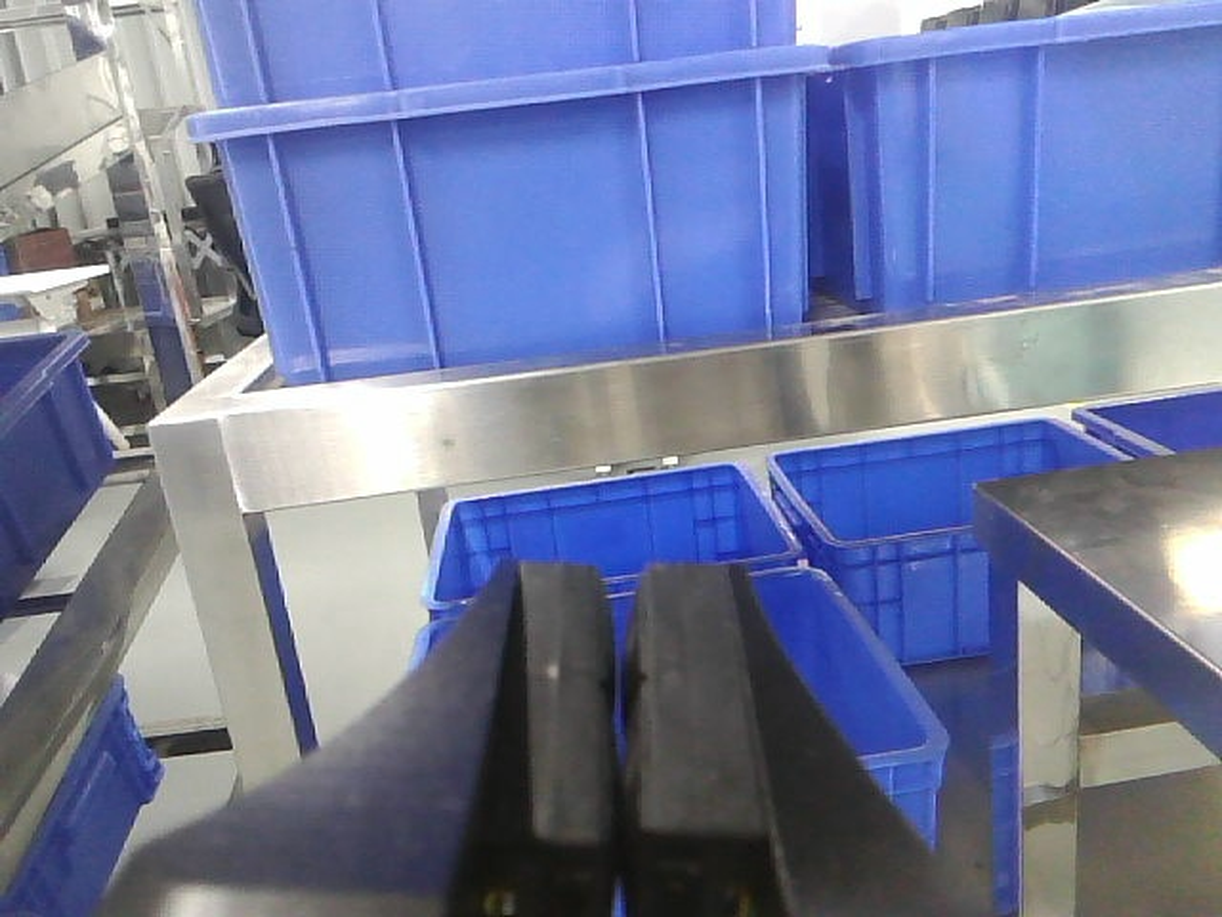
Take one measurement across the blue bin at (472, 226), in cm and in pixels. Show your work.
Real size ~ 32.1 cm
Edge pixels: (250, 252), (803, 188)
Size in pixels = sqrt((803 - 250)**2 + (252 - 188)**2) = 557 px
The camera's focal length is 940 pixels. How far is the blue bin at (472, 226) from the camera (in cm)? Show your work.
Depth = focal length * real size / size in pixels = 940 * 32.1 / 557 = 54.2 cm
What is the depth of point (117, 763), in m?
1.104
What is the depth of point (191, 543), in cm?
52.4
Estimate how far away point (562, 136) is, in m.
0.529
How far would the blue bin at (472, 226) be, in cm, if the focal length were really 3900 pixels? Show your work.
Depth = focal length * real size / size in pixels = 3900 * 32.1 / 557 = 224.8 cm
